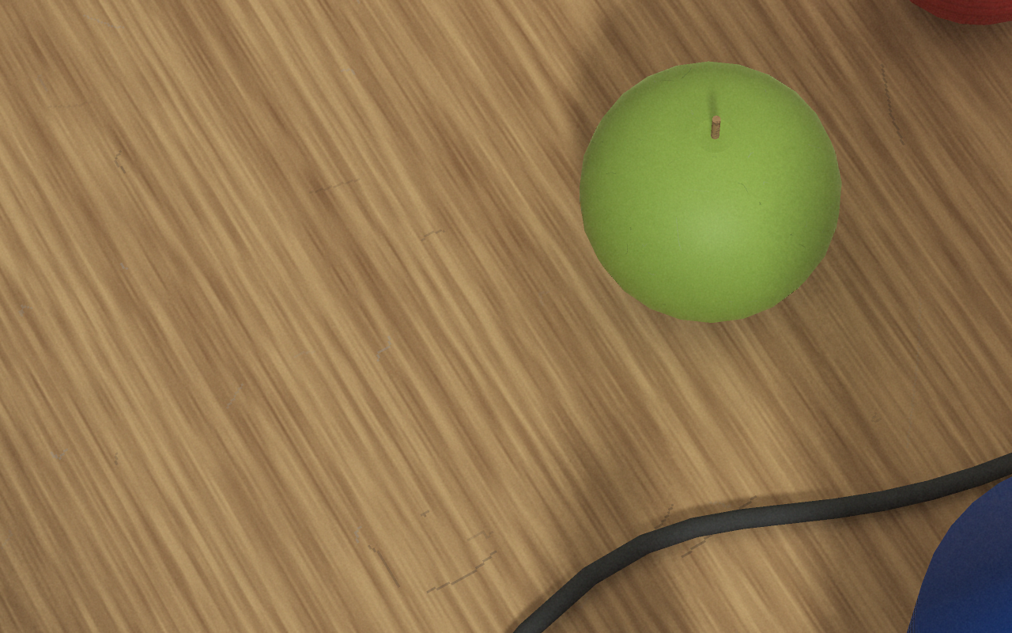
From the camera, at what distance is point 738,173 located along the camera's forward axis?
90.5cm

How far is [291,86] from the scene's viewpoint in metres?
1.002

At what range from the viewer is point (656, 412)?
952mm

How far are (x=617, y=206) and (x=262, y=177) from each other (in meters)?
0.135

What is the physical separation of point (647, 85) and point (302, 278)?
0.427 feet

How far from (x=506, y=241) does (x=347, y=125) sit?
2.63 inches

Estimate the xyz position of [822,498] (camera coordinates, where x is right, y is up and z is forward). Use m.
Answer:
(0.097, -0.056, 0.939)

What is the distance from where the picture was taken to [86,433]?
953 millimetres

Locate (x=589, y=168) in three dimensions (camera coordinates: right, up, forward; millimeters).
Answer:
(25, 45, 929)

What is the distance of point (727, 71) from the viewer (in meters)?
0.926

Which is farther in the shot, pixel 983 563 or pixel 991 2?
pixel 991 2

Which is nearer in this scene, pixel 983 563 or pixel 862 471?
pixel 983 563

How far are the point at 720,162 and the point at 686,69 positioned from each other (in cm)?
3.9

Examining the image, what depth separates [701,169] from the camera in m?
0.905

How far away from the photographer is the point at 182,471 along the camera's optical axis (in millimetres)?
947

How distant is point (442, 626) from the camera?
92.4 cm

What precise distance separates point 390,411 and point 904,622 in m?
0.171

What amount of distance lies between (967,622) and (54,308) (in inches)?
15.76

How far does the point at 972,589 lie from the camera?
66.1cm

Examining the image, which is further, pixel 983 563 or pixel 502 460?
pixel 502 460

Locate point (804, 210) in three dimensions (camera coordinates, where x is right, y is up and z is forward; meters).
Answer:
(0.089, 0.031, 0.913)
